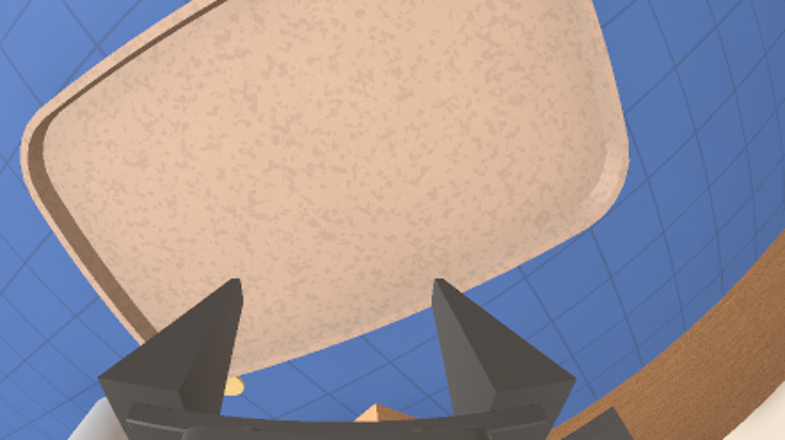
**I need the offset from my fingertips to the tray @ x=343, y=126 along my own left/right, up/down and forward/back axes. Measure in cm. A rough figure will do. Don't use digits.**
Right: zero centimetres / up: five centimetres / forward: three centimetres

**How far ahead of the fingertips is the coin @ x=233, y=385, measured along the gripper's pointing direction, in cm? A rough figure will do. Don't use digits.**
Three centimetres

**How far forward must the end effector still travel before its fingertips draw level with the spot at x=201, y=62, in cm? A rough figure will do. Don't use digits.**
Three centimetres

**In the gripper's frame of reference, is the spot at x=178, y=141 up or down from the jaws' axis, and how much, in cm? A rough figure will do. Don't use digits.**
Up: four centimetres

